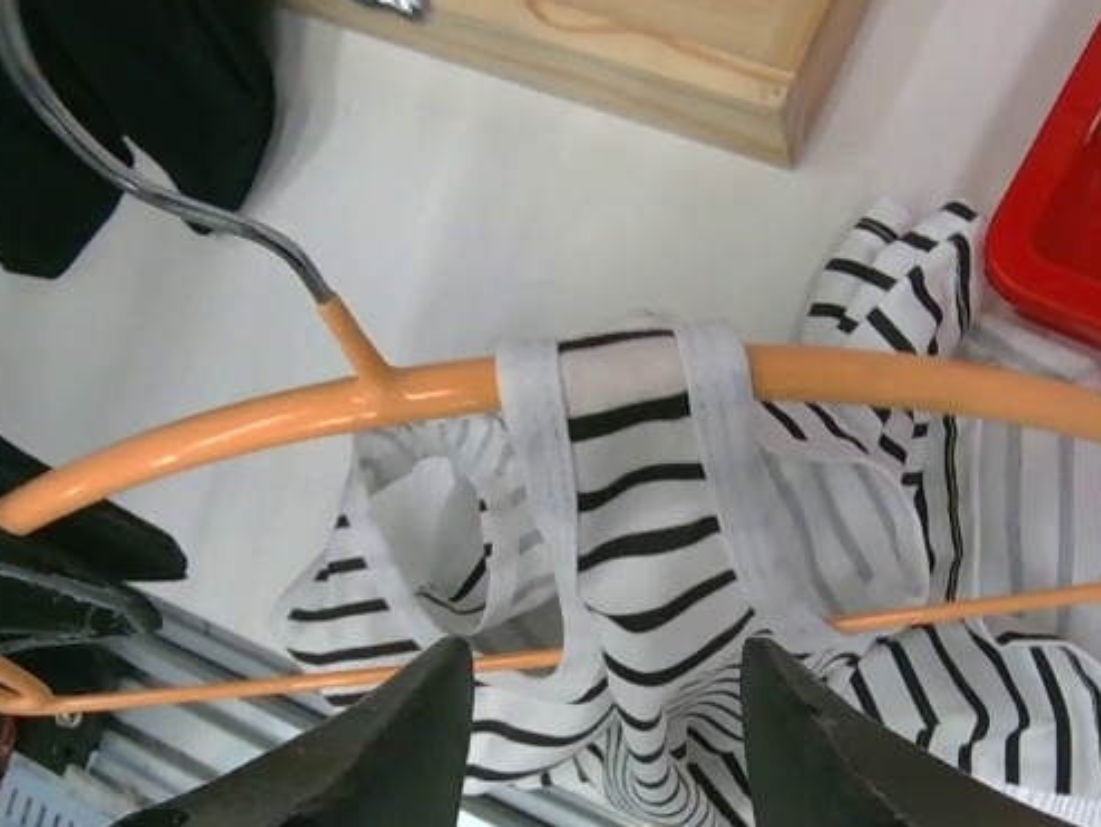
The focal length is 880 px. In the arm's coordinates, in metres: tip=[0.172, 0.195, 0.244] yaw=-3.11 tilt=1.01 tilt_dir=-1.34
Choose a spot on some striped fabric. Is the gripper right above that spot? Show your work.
Striped fabric: at (642, 516)
Going straight down, the gripper lands at: (665, 646)
Gap right in the image ~ 0.001 m
Gap up in the image ~ 0.026 m
Image right, in the arm's axes = (cos(yaw), sin(yaw)) = (cos(-3.11), sin(-3.11)) = (-1.000, -0.032)
Image up, in the arm's axes = (-sin(yaw), cos(yaw)) = (0.032, -1.000)
Move = gap right * image right + gap up * image up = 0.001 * (-1.000, -0.032) + 0.026 * (0.032, -1.000) = (0.000, -0.026) m
Target = tip + move = (0.172, 0.195) + (0.000, -0.026) = (0.172, 0.169) m
Length of the move = sqrt(0.000**2 + (-0.026)**2) = 0.026 m
Lined up (within 0.02 m)? 0.026 >= 0.02, so no
